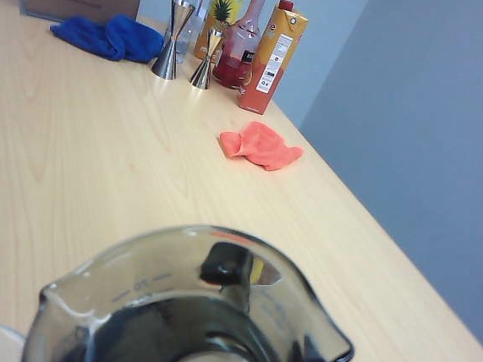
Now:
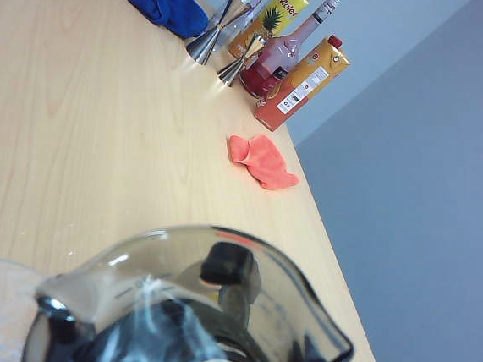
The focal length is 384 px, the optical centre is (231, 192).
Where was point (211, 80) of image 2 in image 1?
[186, 90]
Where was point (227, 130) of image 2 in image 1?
[215, 131]
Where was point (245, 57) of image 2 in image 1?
[209, 56]
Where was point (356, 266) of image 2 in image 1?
[405, 210]
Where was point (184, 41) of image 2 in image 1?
[148, 65]
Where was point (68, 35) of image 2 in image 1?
[35, 102]
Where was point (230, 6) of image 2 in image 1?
[175, 14]
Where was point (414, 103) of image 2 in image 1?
[402, 30]
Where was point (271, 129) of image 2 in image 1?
[260, 112]
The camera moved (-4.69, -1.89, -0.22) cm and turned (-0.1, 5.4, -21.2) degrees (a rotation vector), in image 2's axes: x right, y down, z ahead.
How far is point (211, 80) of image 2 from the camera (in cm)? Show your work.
Match in image 1: (186, 90)
Lens distortion: small
Without the rotation = (186, 90) rotated by (0.1, -5.4, 21.2) degrees = (190, 72)
Parallax in x = 190 - 211 = -21 px
Pixels from centre = 190 - 231 = -41 px
Depth = (focal length · move right - pixels from centre · move ahead) / parallax = (384 · (-4.69) - (-41) · (-0.22)) / (-21) = (-1800.96 - 9.02) / (-21) = -1809.98 / (-21) = 86.2 cm
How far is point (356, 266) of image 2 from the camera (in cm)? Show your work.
Match in image 1: (405, 210)
Lens distortion: small
Without the rotation = (405, 210) rotated by (0.1, -5.4, 21.2) degrees = (347, 262)
Parallax in x = 347 - 356 = -9 px, too small to triangulate
Estimated depth ≈ 188.0 cm
